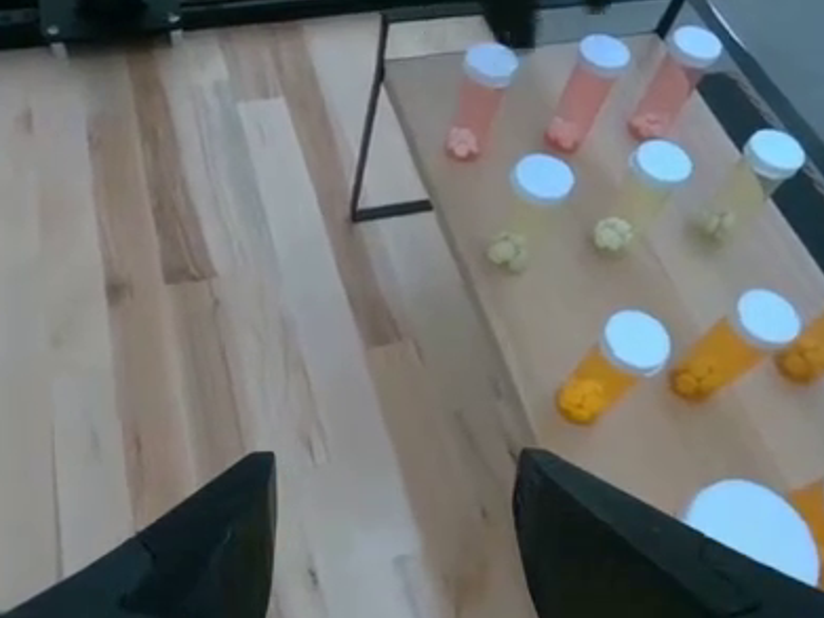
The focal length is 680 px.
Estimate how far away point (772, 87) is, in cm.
211.3
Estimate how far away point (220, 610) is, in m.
0.070
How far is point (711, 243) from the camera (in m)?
0.375
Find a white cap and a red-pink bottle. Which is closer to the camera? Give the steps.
White cap: pixel (738, 511), depth ≈ 22.8 cm
Red-pink bottle: pixel (489, 62), depth ≈ 34.2 cm
Depths: 22.8 < 34.2
Answer: white cap
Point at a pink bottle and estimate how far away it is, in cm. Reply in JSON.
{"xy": [692, 43], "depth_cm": 36.2}
